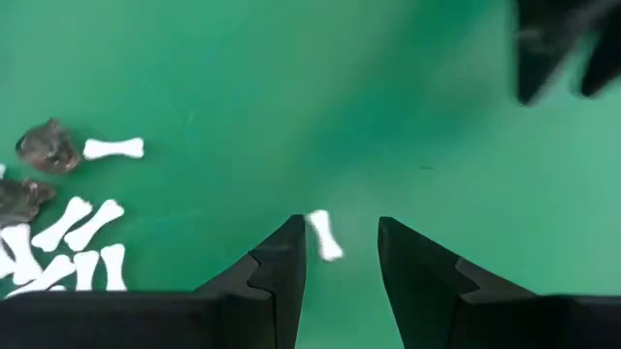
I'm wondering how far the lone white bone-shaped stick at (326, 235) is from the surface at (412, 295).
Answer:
~8.9 cm.
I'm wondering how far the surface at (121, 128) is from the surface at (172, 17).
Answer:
~7.1 cm.
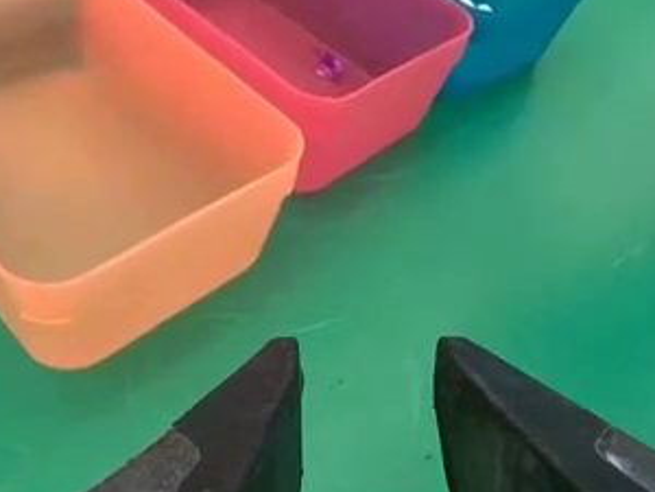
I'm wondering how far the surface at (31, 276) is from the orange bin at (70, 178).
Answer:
~6.1 cm.
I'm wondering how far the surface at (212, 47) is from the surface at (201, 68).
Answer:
~2.1 cm.
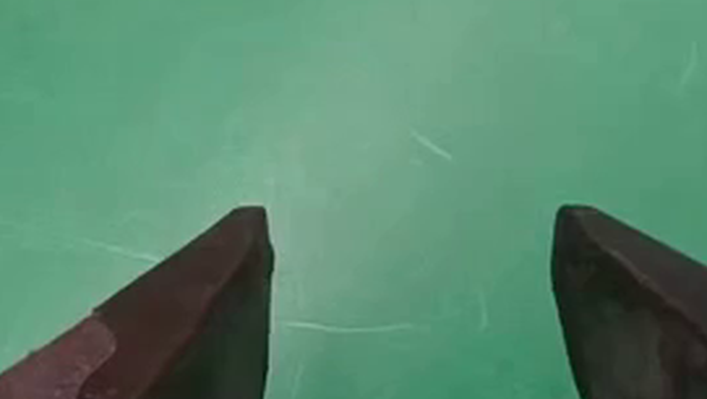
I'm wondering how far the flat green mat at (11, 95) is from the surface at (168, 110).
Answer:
~3.5 cm.
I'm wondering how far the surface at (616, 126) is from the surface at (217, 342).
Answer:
~12.9 cm.
